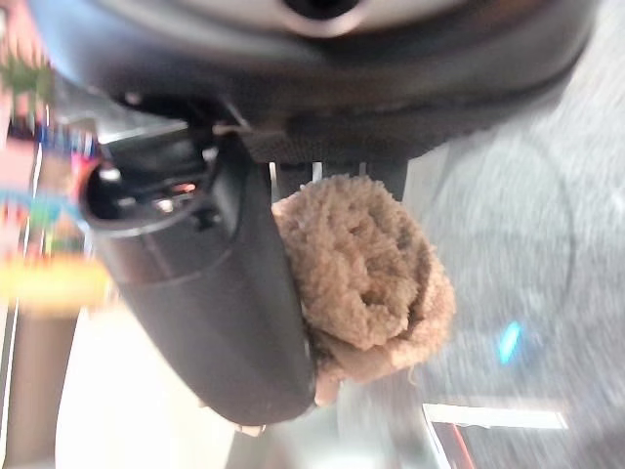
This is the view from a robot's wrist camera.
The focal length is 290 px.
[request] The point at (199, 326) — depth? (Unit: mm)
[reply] 66
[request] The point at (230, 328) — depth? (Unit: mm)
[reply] 69
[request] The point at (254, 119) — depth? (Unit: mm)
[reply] 61
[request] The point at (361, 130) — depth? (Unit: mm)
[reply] 65
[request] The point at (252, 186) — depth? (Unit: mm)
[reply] 63
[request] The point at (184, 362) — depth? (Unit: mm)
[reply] 72
